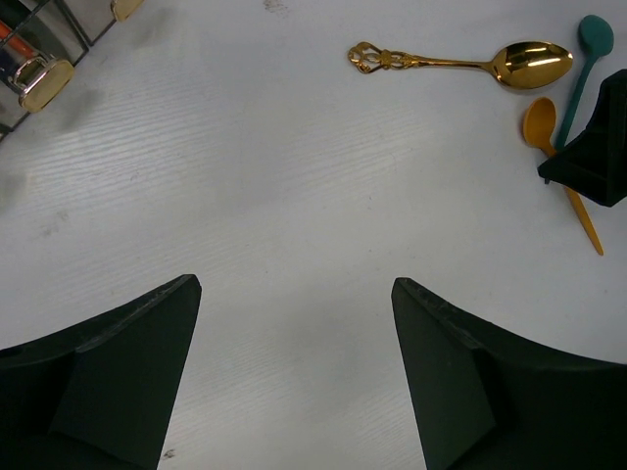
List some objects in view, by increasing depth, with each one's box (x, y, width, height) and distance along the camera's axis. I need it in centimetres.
gold spoon: [348, 41, 225, 48], 33.1 cm
gold spoon: [523, 97, 80, 159], 35.5 cm
teal spoon: [555, 15, 59, 136], 36.4 cm

